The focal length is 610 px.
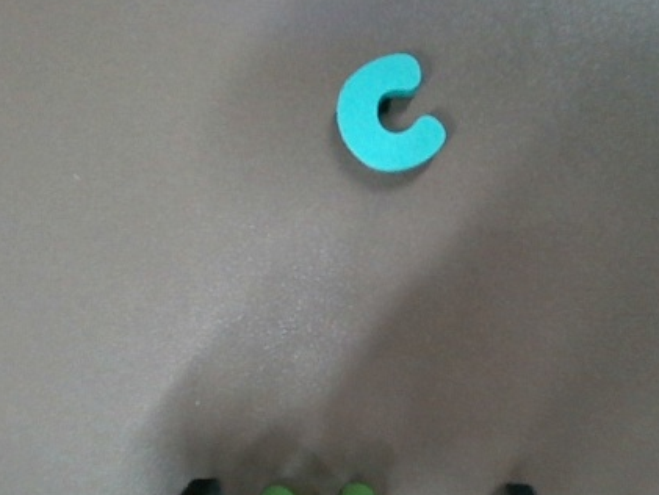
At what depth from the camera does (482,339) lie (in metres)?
0.142

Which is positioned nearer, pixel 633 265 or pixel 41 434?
pixel 633 265

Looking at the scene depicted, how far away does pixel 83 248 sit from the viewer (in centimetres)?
15.6

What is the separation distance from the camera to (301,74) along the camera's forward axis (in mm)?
146

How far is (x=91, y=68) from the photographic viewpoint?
154 mm

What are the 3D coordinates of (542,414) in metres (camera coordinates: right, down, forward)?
(0.052, 0.040, 0.140)

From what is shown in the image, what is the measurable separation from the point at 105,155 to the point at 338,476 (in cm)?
9.7

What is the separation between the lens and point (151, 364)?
0.155 metres

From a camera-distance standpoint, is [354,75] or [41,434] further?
[41,434]

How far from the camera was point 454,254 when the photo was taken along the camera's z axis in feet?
0.466

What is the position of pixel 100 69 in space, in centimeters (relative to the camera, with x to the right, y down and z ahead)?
(-5.4, -4.2, 15.4)

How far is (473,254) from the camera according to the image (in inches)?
5.56

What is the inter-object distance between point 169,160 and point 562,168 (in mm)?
93

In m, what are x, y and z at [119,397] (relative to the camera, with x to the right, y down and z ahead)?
(-0.052, 0.038, 0.156)

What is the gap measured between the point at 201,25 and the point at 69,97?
36 mm

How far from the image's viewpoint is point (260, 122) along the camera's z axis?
0.486 ft

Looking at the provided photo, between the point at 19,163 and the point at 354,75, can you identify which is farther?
the point at 19,163

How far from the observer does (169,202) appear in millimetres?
152

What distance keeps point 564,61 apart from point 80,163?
0.384 feet

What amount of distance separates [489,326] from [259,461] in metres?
0.067

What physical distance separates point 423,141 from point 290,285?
4.6 cm
